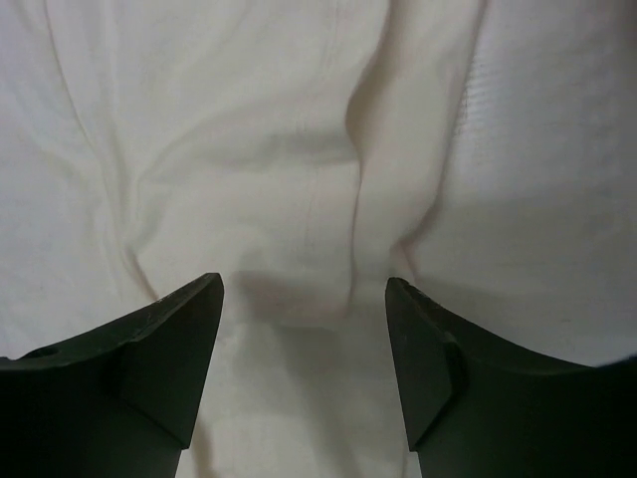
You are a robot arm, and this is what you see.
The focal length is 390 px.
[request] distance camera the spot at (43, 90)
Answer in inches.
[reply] 8.3in
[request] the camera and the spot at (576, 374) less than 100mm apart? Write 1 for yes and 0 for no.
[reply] 1
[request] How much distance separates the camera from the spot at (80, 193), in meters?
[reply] 0.216m
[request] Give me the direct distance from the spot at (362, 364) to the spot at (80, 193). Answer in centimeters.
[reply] 17.9cm
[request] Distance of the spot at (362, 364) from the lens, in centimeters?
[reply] 17.7cm
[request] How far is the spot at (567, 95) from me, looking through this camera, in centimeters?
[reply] 13.8cm
